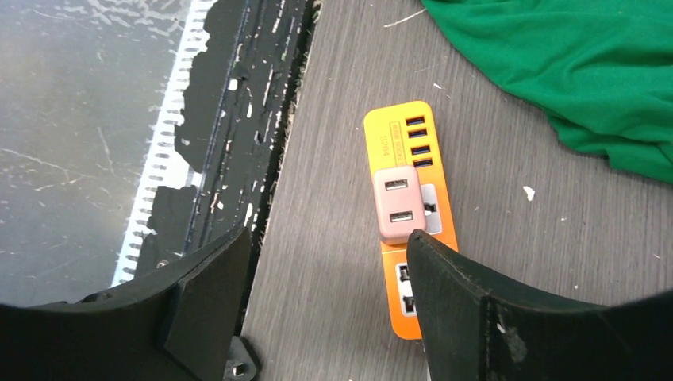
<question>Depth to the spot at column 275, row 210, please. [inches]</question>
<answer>Roughly 11.2in.</answer>
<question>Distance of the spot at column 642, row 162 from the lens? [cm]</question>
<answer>20.9cm or so.</answer>
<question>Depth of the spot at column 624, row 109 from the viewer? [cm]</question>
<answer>Roughly 19.6cm.</answer>
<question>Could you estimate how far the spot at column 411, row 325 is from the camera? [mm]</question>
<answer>Estimated at 213mm.</answer>
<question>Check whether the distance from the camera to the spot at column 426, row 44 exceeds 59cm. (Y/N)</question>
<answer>N.</answer>
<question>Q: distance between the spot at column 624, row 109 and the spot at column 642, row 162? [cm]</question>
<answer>Somewhere around 3.8cm.</answer>
